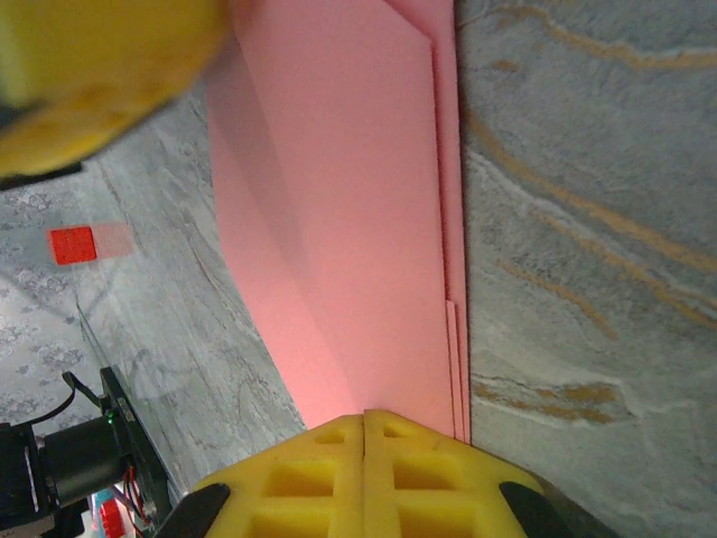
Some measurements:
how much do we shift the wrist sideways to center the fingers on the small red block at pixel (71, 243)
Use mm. Estimate: 246 millimetres left.
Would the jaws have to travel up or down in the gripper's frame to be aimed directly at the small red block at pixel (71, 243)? It's down in the gripper's frame.
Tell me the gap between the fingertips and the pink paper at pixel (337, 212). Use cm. I'd put it at 4.8 centimetres.
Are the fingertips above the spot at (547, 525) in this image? Yes.
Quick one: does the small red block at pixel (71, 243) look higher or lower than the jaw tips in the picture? In the picture, the small red block at pixel (71, 243) appears higher than the jaw tips.
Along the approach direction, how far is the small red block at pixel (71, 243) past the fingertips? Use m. 0.274 metres.
